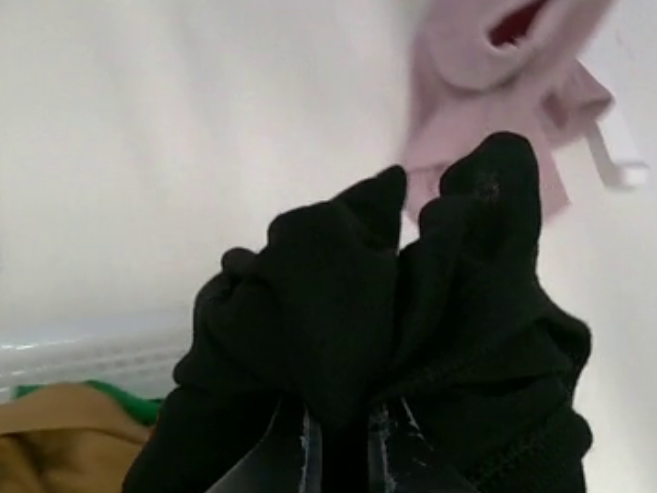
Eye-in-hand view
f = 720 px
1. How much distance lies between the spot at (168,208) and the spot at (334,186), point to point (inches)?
4.9 in
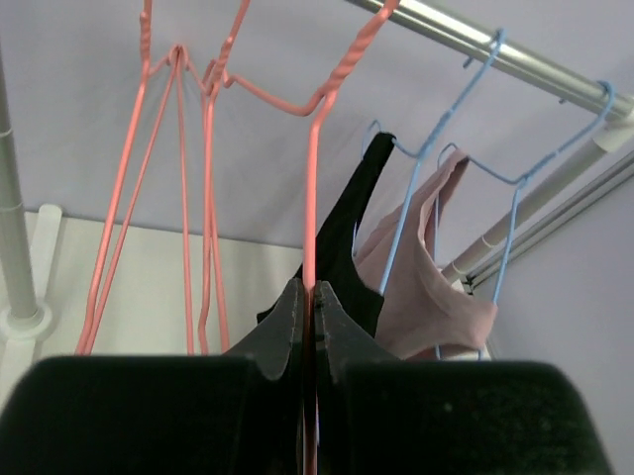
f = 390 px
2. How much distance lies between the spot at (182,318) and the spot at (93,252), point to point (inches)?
6.7 in
